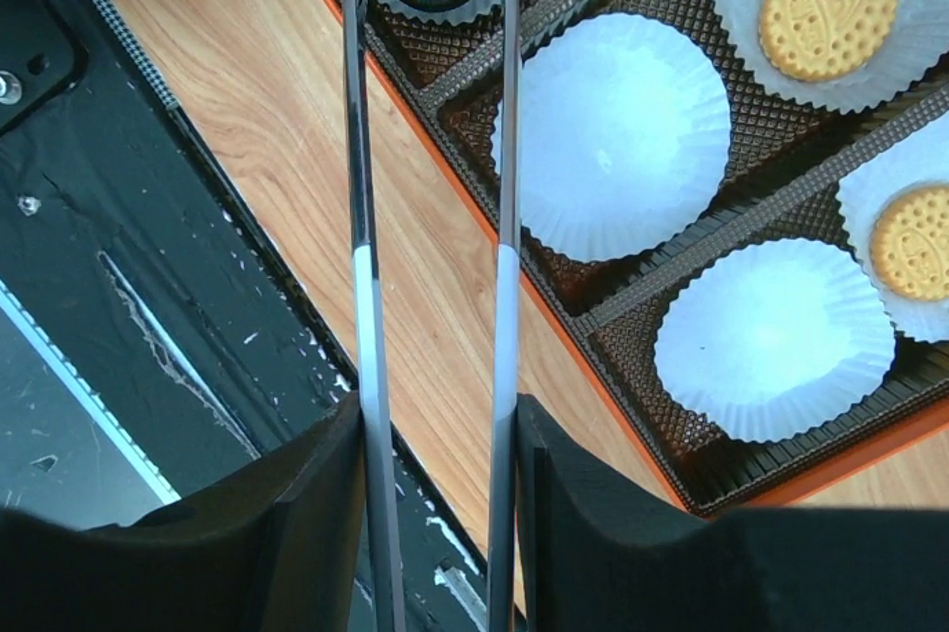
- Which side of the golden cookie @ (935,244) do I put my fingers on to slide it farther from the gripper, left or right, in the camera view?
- left
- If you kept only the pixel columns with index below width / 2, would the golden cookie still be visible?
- no
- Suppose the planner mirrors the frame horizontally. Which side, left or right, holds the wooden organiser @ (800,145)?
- left
